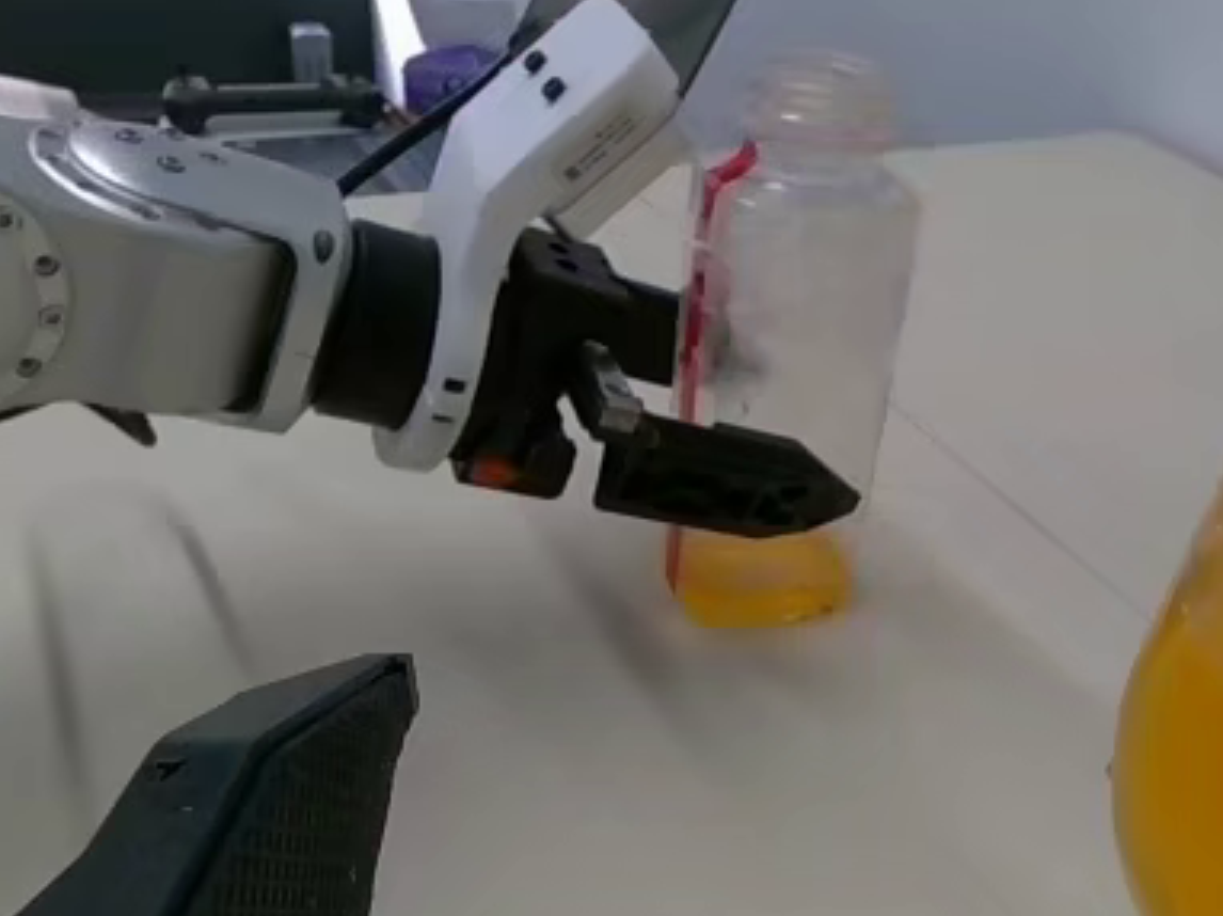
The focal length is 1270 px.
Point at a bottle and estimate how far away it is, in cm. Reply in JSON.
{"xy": [805, 222], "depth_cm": 30.8}
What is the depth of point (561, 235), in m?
0.32
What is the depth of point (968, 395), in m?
0.52
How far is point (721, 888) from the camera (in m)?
0.29
